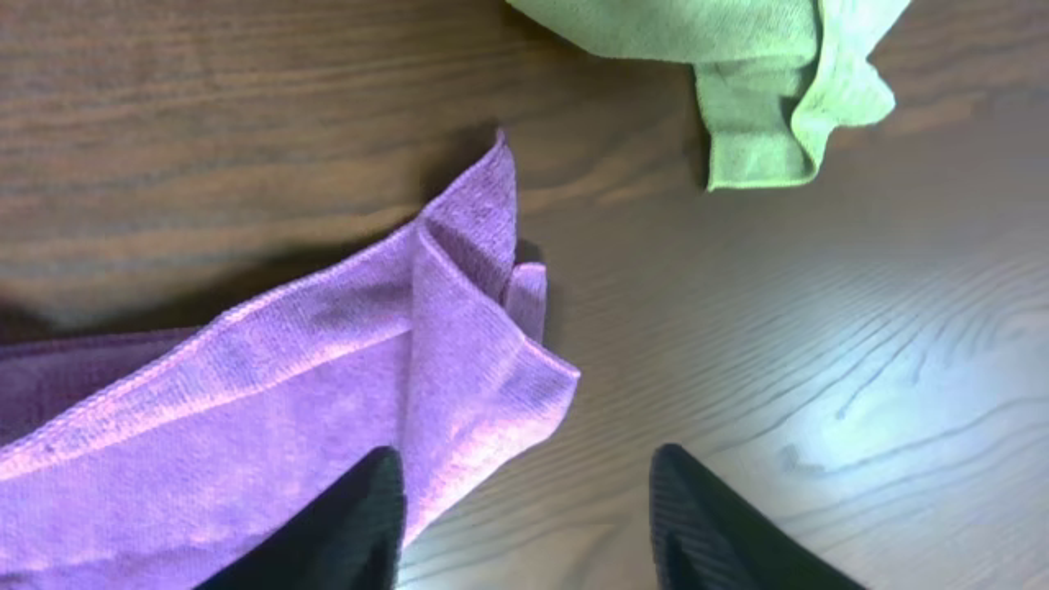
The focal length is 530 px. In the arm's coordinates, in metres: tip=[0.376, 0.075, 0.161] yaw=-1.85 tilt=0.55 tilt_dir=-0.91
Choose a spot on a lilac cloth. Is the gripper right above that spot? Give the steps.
Lilac cloth: at (384, 353)
Going straight down, the gripper lands at: (408, 376)
Gap right in the picture ≈ -0.009 m
Gap up in the picture ≈ 0.008 m
Picture right, in the arm's axes = (cos(yaw), sin(yaw)) = (cos(-1.85), sin(-1.85)) = (-0.276, -0.961)
Picture up, in the arm's axes = (-sin(yaw), cos(yaw)) = (0.961, -0.276)
Move = gap right × picture right + gap up × picture up = -0.009 × (-0.276, -0.961) + 0.008 × (0.961, -0.276) = (0.010, 0.006) m
New position = tip + move = (0.376, 0.075) + (0.010, 0.006) = (0.386, 0.081) m
Distance to move = √(0.010² + 0.006²) = 0.012 m
Lined up (within 0.02 m)? 0.012 < 0.02, so yes
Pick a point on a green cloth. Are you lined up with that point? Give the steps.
Green cloth: at (789, 82)
Going straight down, the gripper lands at: (408, 376)
Gap right in the picture ≈ 0.209 m
Gap up in the picture ≈ 0.154 m
Picture right, in the arm's axes = (cos(yaw), sin(yaw)) = (cos(-1.85), sin(-1.85)) = (-0.276, -0.961)
Picture up, in the arm's axes = (-sin(yaw), cos(yaw)) = (0.961, -0.276)
Move = gap right × picture right + gap up × picture up = 0.209 × (-0.276, -0.961) + 0.154 × (0.961, -0.276) = (0.090, -0.243) m
New position = tip + move = (0.376, 0.075) + (0.090, -0.243) = (0.466, -0.168) m
Distance to move = √(0.090² + (-0.243)²) = 0.259 m
Lined up (within 0.02 m)? 0.259 ≥ 0.02, so no
